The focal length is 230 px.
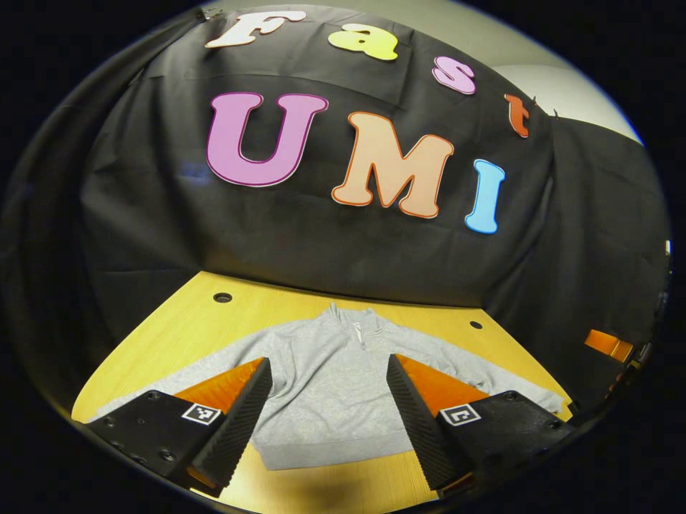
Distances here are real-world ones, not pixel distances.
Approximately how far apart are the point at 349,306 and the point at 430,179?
0.478 m

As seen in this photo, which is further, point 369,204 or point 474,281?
point 474,281

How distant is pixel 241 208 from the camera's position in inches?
22.19

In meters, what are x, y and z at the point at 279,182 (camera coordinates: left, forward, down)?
(0.159, 0.540, -0.218)

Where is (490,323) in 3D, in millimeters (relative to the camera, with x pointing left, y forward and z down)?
(-552, 689, 271)

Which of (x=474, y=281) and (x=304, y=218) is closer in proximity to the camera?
(x=304, y=218)

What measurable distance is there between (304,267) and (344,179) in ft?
0.986

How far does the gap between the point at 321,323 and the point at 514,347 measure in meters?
0.645

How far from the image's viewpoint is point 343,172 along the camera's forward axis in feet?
1.795

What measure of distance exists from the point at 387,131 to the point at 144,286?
88.8 cm

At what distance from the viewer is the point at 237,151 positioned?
1.602ft

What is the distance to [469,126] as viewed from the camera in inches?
20.58

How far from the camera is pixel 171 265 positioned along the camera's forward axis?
573mm

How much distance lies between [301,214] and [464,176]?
506 millimetres

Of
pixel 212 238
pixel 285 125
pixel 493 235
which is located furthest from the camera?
pixel 493 235

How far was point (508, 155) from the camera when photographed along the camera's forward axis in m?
0.576

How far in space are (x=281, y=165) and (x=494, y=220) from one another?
697 millimetres

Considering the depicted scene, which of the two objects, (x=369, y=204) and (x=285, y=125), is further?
(x=369, y=204)

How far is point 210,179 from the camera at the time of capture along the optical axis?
1.678 ft

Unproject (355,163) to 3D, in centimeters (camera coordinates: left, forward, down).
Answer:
(-3.4, 54.0, -27.0)

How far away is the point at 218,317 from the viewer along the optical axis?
0.462m

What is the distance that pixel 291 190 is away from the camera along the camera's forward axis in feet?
1.818

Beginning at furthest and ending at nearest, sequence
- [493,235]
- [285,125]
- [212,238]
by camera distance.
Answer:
[493,235], [212,238], [285,125]
